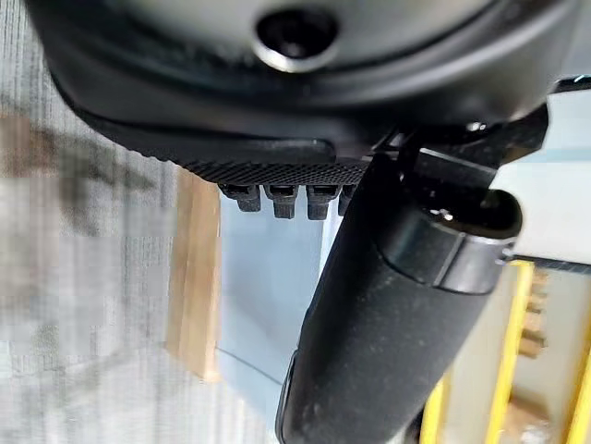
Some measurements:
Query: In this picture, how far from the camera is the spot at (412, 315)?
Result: approx. 0.07 meters
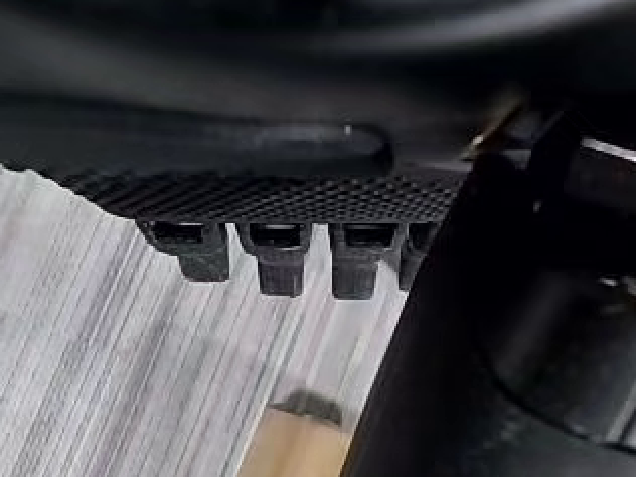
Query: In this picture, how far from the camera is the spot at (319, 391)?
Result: approx. 1.18 meters
